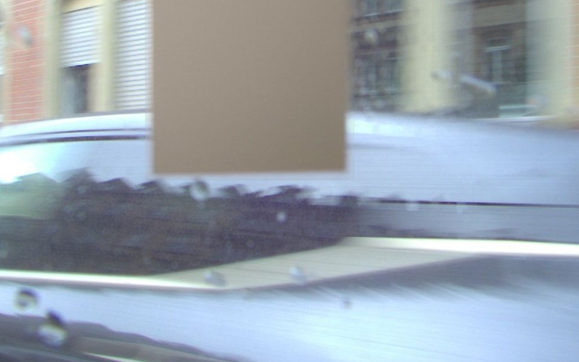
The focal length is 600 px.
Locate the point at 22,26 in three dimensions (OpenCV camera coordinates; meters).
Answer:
(-3.75, -2.07, 8.10)

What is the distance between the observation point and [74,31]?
25.5 ft

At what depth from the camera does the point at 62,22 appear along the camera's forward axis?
7837mm

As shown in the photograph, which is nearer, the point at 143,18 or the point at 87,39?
the point at 143,18

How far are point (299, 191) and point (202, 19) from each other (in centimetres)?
532

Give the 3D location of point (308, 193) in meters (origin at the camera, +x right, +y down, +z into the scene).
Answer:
(0.05, 0.03, 1.58)

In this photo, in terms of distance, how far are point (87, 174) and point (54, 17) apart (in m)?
6.66

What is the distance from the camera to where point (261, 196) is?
1.64m

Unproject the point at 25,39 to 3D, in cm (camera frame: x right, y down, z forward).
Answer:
(-367, -189, 803)

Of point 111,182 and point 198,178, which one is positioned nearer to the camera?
point 198,178

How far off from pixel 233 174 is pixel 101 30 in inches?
246

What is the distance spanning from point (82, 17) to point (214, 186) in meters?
6.89

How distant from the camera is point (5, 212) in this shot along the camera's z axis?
3.46 metres

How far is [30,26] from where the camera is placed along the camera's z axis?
7968mm

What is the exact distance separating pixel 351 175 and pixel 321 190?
0.09 metres

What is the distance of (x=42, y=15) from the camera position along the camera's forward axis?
25.8ft

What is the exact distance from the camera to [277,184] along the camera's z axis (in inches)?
62.8

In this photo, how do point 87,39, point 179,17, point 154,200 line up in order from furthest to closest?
point 87,39 → point 179,17 → point 154,200

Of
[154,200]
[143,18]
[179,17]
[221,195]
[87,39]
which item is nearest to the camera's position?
[221,195]

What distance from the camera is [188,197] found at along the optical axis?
5.55 feet

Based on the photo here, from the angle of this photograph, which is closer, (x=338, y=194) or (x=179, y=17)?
(x=338, y=194)

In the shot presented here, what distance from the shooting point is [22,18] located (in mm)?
8067

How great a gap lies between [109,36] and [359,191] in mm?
6416
